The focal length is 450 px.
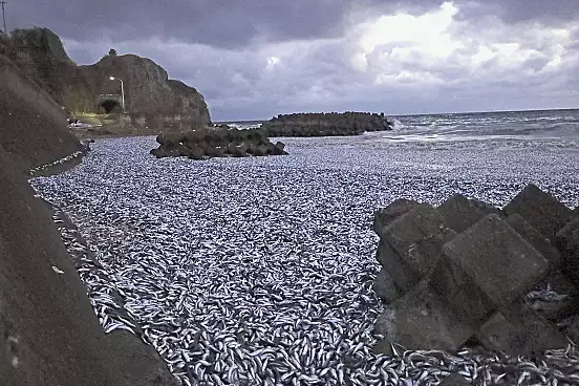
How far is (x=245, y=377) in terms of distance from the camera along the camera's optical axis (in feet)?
10.5

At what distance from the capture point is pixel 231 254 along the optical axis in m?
5.75

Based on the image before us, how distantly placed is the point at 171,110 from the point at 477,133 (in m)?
45.7

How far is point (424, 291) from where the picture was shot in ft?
11.6

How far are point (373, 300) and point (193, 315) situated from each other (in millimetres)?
1692

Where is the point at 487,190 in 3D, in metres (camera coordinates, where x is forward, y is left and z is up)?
(11.22, -4.93, 0.07)

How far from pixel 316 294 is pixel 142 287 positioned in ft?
5.68

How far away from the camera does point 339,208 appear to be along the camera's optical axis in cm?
859

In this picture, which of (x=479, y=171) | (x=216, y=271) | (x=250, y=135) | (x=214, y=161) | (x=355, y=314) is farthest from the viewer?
(x=250, y=135)

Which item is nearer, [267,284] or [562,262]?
[562,262]

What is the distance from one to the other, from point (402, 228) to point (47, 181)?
9.77m

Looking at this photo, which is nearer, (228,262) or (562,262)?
(562,262)

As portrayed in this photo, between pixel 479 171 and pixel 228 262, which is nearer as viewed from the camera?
pixel 228 262

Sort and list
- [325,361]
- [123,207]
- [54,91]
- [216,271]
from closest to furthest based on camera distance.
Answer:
1. [325,361]
2. [216,271]
3. [123,207]
4. [54,91]

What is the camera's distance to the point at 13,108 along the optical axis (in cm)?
1344

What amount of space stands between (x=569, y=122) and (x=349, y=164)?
151 feet

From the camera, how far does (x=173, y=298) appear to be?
433 centimetres

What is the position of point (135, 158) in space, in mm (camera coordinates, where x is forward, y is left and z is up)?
(19446, 6620, 1469)

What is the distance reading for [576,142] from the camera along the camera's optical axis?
93.6 feet

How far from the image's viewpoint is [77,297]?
2.87 m

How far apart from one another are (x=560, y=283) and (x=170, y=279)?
3.70 meters

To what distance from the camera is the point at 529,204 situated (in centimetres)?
419

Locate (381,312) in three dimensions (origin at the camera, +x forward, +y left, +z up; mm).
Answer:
(4068, -828, -1074)
